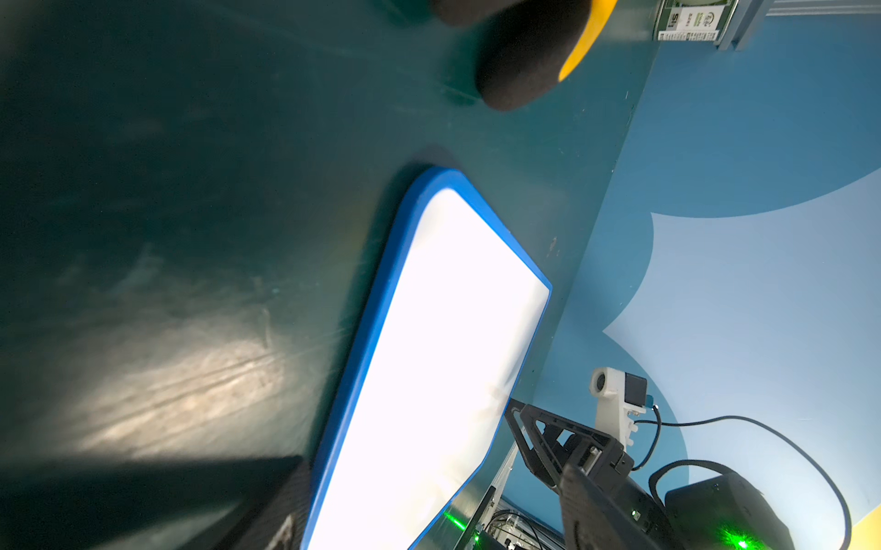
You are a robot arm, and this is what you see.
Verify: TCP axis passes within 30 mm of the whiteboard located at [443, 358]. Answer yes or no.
yes

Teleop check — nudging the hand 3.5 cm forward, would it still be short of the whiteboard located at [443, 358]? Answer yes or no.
yes

